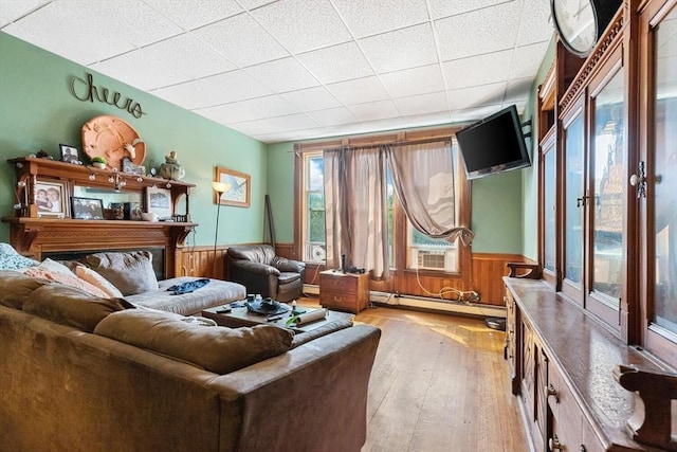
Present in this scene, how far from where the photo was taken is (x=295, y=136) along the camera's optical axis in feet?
17.1

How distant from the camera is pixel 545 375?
1.42 meters

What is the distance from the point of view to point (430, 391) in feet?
7.73

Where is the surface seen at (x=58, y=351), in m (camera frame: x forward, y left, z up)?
(1.18, 1.05, -0.47)

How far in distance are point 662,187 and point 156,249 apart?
4.18 meters

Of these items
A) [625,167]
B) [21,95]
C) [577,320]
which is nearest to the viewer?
[625,167]

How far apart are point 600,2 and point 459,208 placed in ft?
10.4

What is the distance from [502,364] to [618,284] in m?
1.83

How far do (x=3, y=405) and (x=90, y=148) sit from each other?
95.0 inches

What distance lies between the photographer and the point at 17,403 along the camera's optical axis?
4.55 feet

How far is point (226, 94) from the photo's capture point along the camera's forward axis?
11.9 feet

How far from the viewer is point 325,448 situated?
1.17 metres

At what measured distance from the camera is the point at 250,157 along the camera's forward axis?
5336 mm

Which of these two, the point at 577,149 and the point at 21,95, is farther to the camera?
the point at 21,95

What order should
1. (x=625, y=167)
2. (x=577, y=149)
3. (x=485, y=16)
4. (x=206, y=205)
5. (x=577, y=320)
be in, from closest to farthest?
(x=625, y=167) → (x=577, y=320) → (x=577, y=149) → (x=485, y=16) → (x=206, y=205)

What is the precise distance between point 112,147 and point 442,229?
4.07m

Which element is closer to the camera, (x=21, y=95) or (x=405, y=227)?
(x=21, y=95)

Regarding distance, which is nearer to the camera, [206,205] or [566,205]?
[566,205]

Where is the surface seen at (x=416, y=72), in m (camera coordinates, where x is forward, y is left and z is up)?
(3.05, -0.75, 1.48)

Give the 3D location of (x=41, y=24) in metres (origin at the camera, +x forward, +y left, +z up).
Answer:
(2.43, 2.28, 1.54)

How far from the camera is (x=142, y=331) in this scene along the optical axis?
1069 millimetres

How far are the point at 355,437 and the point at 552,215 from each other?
80.4 inches

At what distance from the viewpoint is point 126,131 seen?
340 centimetres
